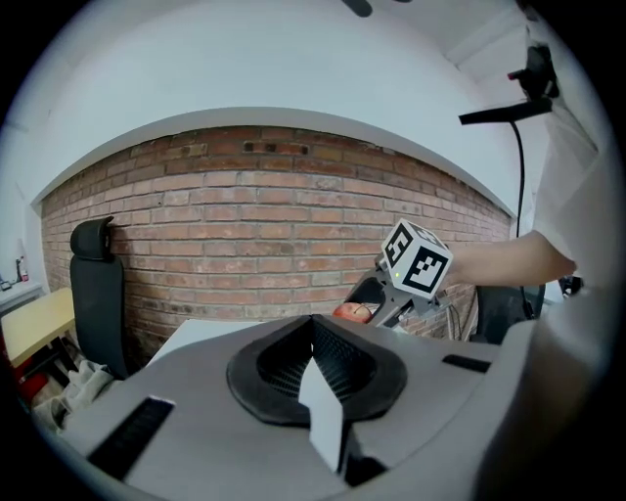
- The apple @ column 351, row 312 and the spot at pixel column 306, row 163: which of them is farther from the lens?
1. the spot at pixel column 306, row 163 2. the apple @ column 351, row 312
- 1
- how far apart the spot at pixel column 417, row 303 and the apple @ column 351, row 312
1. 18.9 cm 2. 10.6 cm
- 2
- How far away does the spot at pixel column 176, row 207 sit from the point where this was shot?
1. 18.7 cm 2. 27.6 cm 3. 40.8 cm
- 3
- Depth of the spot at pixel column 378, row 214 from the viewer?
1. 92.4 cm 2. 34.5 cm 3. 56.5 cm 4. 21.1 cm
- 3
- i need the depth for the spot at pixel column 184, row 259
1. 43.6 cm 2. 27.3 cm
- 1
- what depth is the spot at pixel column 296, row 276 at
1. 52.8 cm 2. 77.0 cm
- 1
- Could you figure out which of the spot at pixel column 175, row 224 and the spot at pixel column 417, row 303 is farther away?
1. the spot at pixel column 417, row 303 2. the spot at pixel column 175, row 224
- 2
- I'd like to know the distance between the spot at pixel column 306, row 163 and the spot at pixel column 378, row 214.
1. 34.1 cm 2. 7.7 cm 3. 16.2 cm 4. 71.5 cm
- 1
